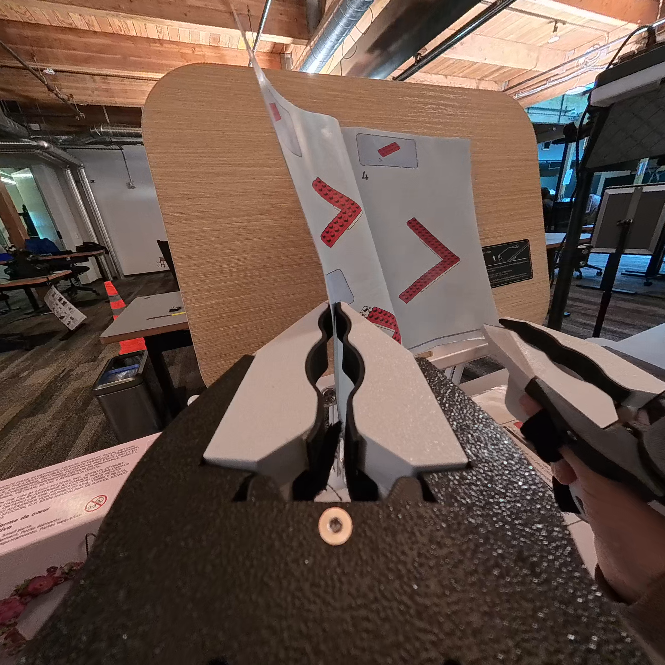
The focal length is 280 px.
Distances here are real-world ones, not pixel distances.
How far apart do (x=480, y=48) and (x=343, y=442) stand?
636.5 cm

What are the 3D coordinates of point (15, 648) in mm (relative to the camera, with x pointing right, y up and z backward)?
(-175, -175, -154)

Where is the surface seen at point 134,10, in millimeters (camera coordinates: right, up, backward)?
(-1984, 3236, -2802)

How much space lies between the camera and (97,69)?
3.65m

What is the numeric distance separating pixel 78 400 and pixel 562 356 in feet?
8.87

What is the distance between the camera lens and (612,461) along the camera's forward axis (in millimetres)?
140

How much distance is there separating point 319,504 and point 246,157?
199mm

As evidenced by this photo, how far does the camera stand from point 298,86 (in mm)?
188

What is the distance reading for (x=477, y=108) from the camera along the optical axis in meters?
0.25

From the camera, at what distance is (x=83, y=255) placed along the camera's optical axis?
4234mm

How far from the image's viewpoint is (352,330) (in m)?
0.11

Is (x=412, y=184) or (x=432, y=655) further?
(x=412, y=184)

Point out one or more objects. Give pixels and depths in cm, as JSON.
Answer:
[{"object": "wooden book stand", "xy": [230, 215], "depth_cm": 17.8}, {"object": "light-blue instruction booklet", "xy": [424, 230], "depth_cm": 22.8}, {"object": "pale set box", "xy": [54, 504], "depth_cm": 16.0}, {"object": "bin", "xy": [126, 388], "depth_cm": 143.8}]

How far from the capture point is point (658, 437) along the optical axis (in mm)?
143

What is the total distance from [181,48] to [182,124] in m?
5.66

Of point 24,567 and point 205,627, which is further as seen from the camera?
point 24,567

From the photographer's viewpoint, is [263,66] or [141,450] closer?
[141,450]

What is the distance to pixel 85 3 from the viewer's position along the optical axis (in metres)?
2.67
